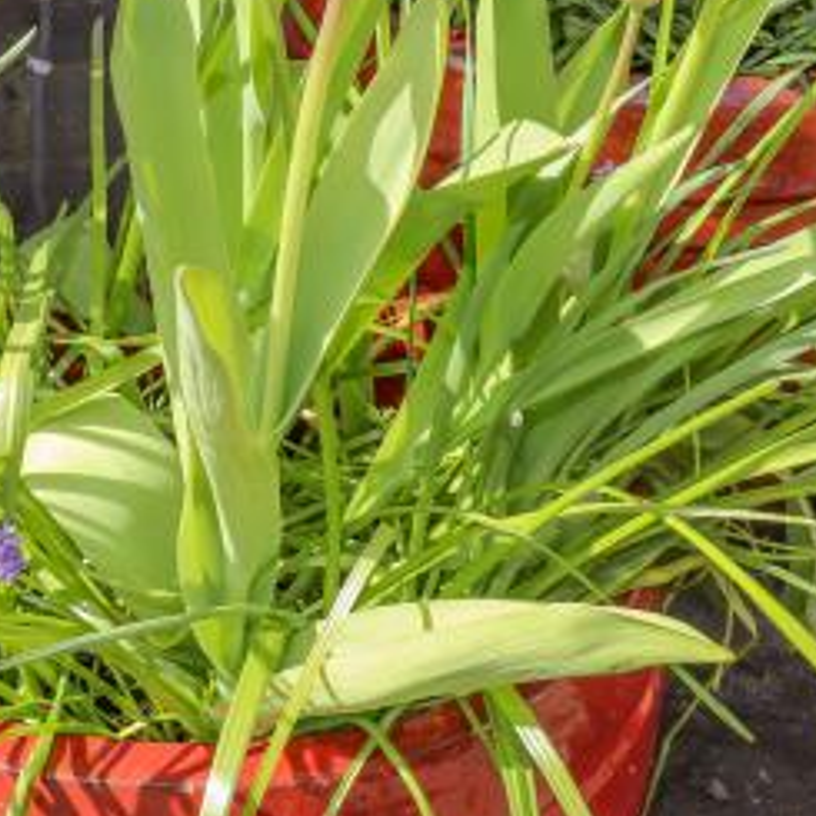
Operator: I'd like to know the distance between the tulip stem at (308,158) and the yellow-green new leaf at (487,651). Use centimeters.
Robot: 15.9 cm.
Operator: From this vantage point, how far off is the tulip stem at (308,158) (centimeters)?
Robot: 100.3 cm.
Operator: Depth to the red clay pot at (164,784), please. Use centimeters.
Robot: 102.2 cm.
Operator: Work out how far the yellow-green new leaf at (487,651) is from the camera's viewpoint. Use centimeters.
Robot: 100.2 cm.
